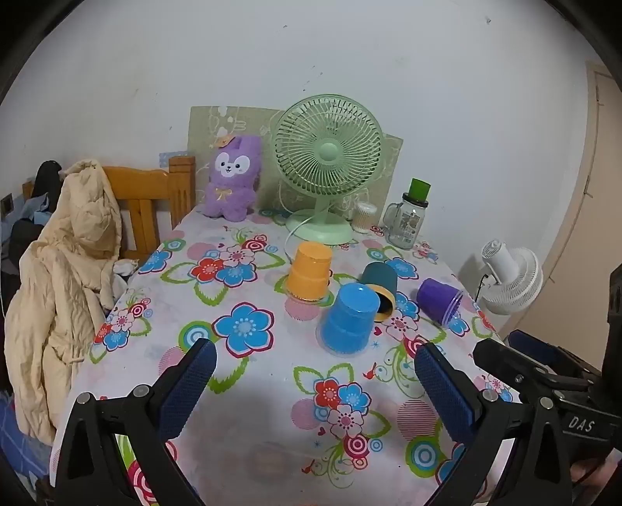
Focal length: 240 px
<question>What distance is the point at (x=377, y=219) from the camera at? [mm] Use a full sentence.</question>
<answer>The point at (x=377, y=219) lies at roughly 716 millimetres from the camera.</answer>
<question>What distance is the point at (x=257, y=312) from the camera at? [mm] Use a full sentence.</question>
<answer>The point at (x=257, y=312) lies at roughly 339 millimetres from the camera.</answer>
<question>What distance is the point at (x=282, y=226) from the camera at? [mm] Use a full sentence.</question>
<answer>The point at (x=282, y=226) lies at roughly 589 millimetres from the camera.</answer>
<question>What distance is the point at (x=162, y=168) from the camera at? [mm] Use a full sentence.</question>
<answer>The point at (x=162, y=168) lies at roughly 549 millimetres from the camera.</answer>
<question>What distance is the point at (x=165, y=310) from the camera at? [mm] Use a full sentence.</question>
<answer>The point at (x=165, y=310) lies at roughly 300 millimetres from the camera.</answer>
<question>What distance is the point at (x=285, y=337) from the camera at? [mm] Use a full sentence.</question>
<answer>The point at (x=285, y=337) lies at roughly 313 millimetres from the camera.</answer>
